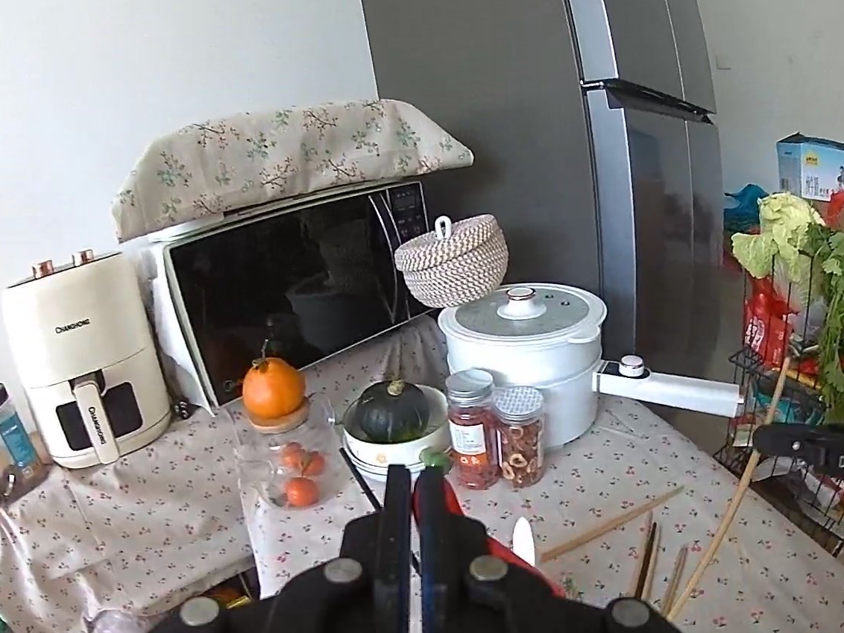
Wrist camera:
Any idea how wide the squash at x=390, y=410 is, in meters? 0.102
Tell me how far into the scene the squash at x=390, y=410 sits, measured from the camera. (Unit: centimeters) 59.7
